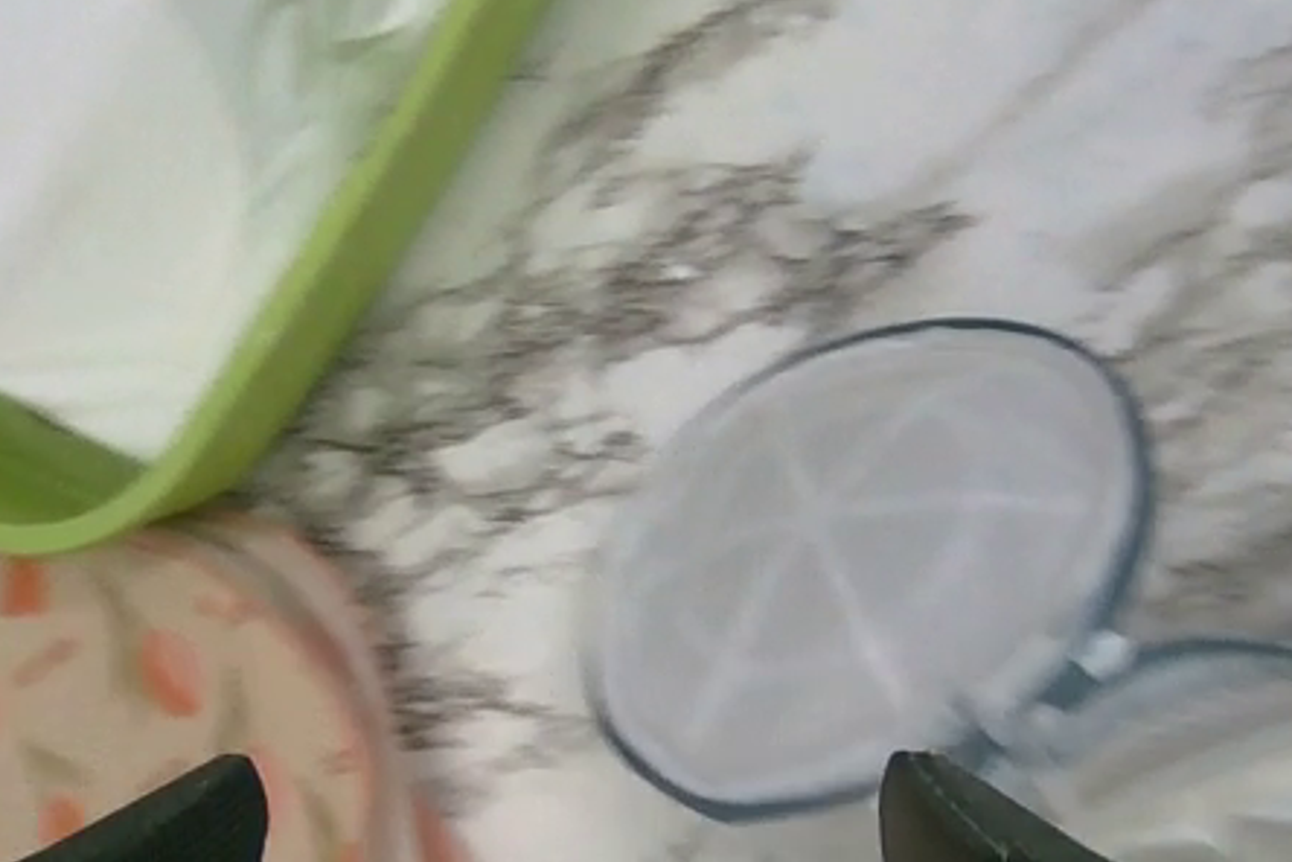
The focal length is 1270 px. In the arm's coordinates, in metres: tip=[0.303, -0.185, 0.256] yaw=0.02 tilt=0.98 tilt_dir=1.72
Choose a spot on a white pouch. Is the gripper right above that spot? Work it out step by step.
White pouch: at (33, 123)
Spot straight below the gripper: (751, 750)
Gap right in the image ≈ -0.193 m
Gap up in the image ≈ 0.178 m
Image right, in the arm's axes = (cos(yaw), sin(yaw)) = (cos(0.02), sin(0.02)) = (1.000, 0.020)
Image up, in the arm's axes = (-sin(yaw), cos(yaw)) = (-0.020, 1.000)
Move = gap right * image right + gap up * image up = -0.193 * (1.000, 0.020) + 0.178 * (-0.020, 1.000) = (-0.197, 0.174) m
New position = tip + move = (0.303, -0.185) + (-0.197, 0.174) = (0.106, -0.011) m
Length of the move = sqrt((-0.197)^2 + 0.174^2) = 0.263 m
Lined up (within 0.02 m)? 0.263 >= 0.02, so no
